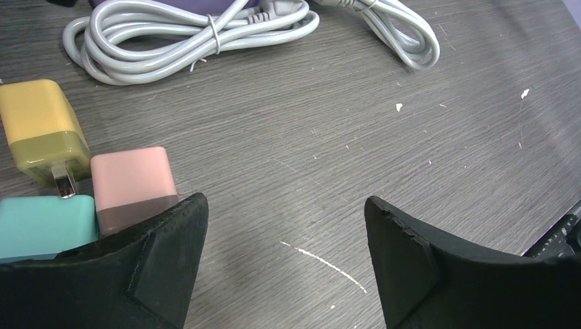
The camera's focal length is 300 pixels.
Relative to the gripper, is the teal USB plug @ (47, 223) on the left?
Yes.
